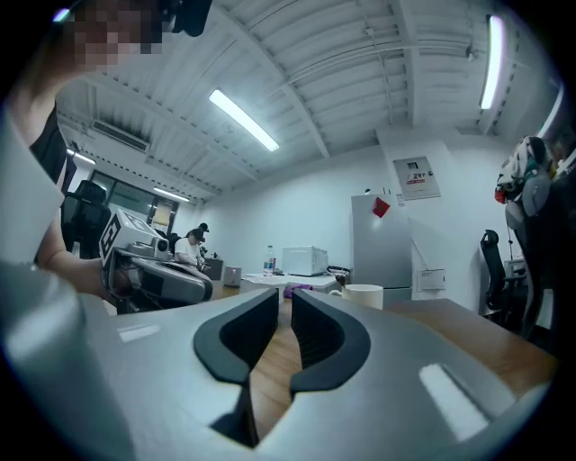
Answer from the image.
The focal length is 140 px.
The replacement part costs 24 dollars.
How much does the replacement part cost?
The replacement part costs 24 dollars.
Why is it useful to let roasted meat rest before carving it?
Resting helps the meat hold on to its juices when it is cut.
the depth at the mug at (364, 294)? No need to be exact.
0.2 m
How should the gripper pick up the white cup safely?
Grip it gently by the handle or sides and keep it upright in case there is liquid inside.
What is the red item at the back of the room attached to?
It is on the front of the tall pale fridge-like cabinet.
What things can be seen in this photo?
Gripper jaws, mug, wooden table, bottle, white box-shaped appliance, tall pale cabinet, office chair, people, ceiling lights.
